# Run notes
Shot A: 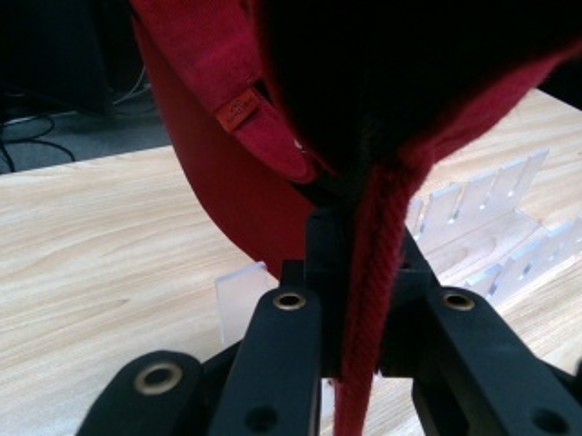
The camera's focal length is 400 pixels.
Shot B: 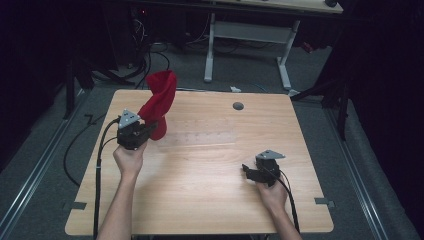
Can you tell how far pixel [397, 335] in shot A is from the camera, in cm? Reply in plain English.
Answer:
The range from the camera to pixel [397, 335] in shot A is 8.1 centimeters.
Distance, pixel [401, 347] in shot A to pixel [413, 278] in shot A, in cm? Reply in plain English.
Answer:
The direct distance between pixel [401, 347] in shot A and pixel [413, 278] in shot A works out to 1.6 centimeters.
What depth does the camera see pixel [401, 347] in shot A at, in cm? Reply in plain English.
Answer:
Relative to the camera, pixel [401, 347] in shot A sits at a depth of 8.2 centimeters.
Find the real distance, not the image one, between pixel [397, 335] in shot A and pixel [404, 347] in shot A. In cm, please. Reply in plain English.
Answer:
Pixel [404, 347] in shot A lies at a distance from pixel [397, 335] in shot A of about 0.4 centimeters.
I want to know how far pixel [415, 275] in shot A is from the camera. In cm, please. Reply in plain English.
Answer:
The range from the camera to pixel [415, 275] in shot A is 7.8 centimeters.
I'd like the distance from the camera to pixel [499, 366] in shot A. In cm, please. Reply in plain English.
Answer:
The camera is separated from pixel [499, 366] in shot A by 5.7 centimeters.
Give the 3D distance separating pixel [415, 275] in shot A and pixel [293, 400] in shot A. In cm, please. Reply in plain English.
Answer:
Pixel [415, 275] in shot A and pixel [293, 400] in shot A sit about 3.8 centimeters from each other.
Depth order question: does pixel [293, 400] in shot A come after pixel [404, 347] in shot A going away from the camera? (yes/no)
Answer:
no
